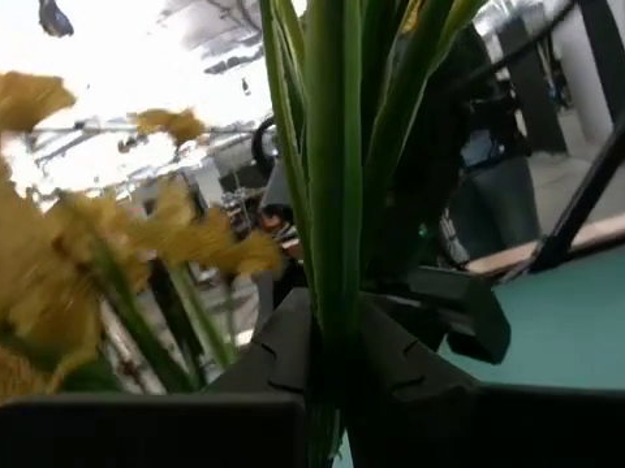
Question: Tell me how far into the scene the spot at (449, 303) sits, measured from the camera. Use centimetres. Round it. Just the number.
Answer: 21

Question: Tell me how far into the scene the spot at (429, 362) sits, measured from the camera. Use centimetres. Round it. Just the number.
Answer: 7

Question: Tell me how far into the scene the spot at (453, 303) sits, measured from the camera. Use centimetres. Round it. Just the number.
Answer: 21

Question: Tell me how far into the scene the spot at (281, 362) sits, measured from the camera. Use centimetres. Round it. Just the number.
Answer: 7

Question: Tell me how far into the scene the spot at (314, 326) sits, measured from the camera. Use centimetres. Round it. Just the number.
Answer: 8

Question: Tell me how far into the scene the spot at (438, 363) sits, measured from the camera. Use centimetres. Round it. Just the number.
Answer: 7

